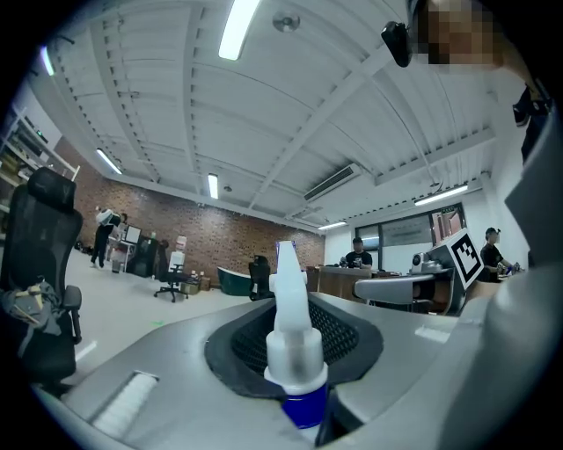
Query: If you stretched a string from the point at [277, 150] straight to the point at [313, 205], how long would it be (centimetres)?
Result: About 161.8 centimetres
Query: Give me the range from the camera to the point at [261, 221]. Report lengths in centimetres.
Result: About 422.5 centimetres
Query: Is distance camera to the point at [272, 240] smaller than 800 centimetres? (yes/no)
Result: Yes
